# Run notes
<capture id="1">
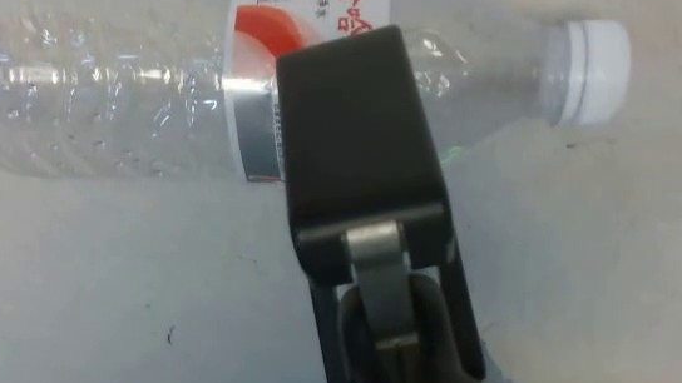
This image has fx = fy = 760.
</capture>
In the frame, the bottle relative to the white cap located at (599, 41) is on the left.
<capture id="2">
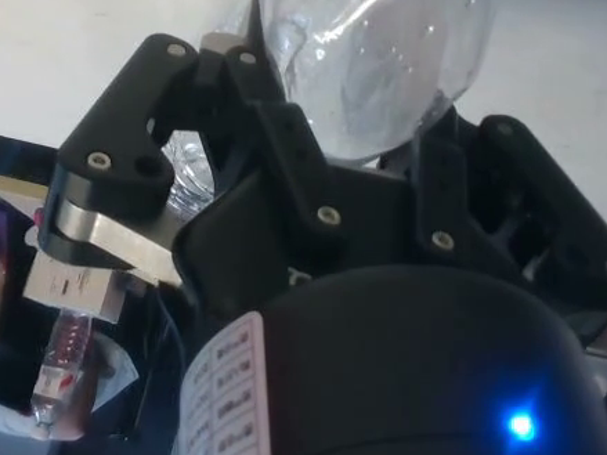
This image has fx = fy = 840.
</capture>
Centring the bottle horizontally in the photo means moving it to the right.
